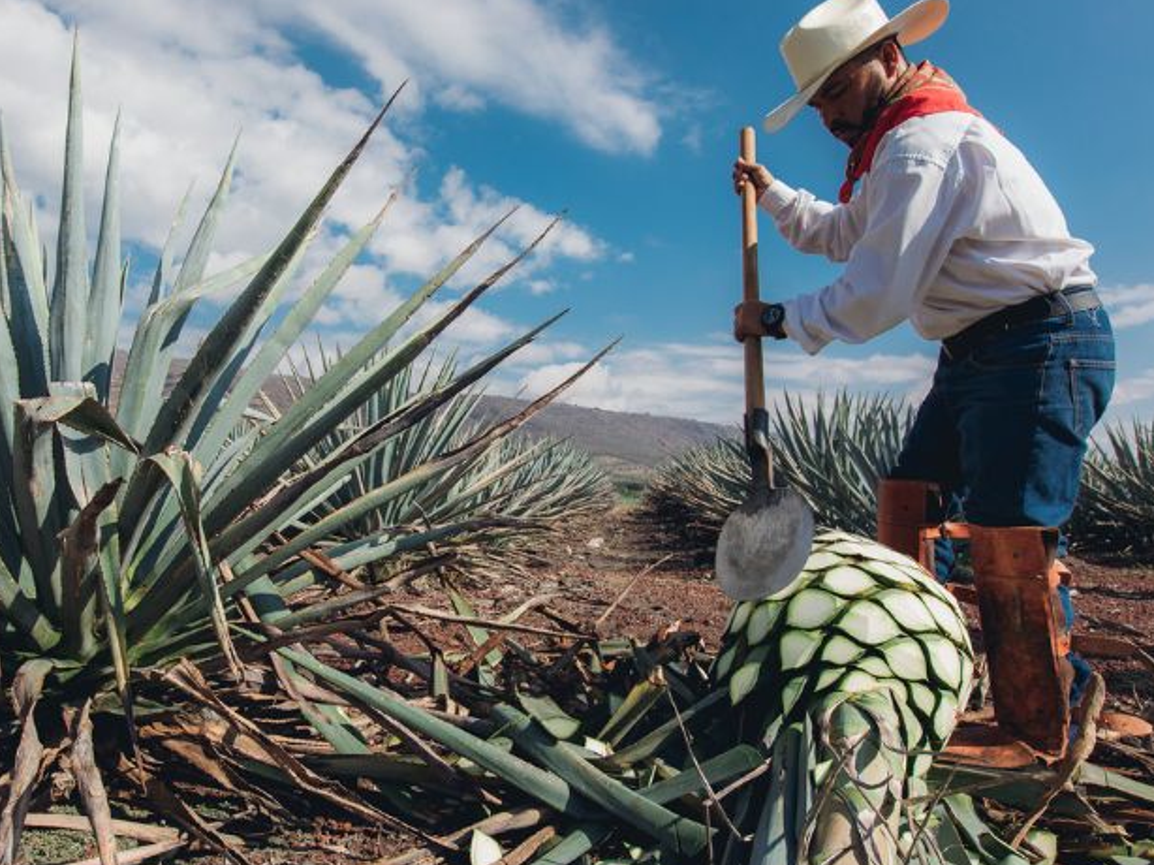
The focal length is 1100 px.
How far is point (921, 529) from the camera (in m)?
2.467
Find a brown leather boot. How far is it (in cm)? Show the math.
Location: (1023, 634)
Edges: (1006, 527), (1044, 754)
Apparent span = √((1044 − 1006)² + (754 − 527)²) = 230 px
Physical span ≈ 42.3 cm
Distance = focal length × physical span ÷ apparent span = 1100 × 42.3 ÷ 230 = 202.3 cm
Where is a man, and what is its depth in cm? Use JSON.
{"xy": [965, 296], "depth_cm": 221.4}
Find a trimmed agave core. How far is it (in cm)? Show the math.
Location: (852, 644)
Edges: (724, 636), (970, 651)
Apparent span = √((970 − 724)² + (651 − 636)²) = 246 px
Physical span ≈ 38.6 cm
Distance = focal length × physical span ÷ apparent span = 1100 × 38.6 ÷ 246 = 172.6 cm
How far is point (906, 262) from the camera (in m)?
2.174
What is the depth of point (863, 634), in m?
1.691
